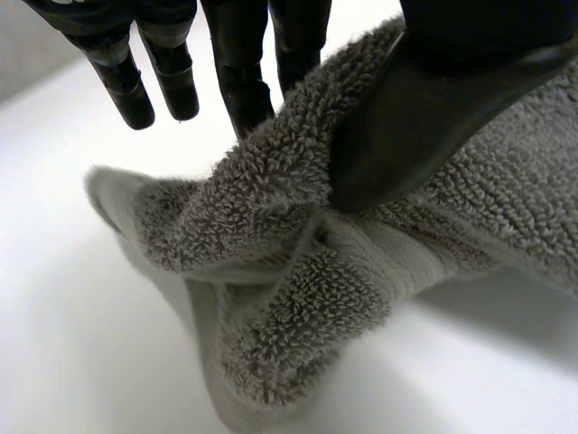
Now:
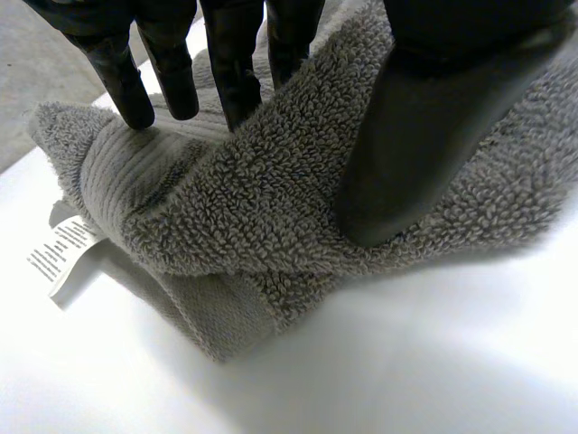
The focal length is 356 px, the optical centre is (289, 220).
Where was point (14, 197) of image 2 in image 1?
[59, 109]
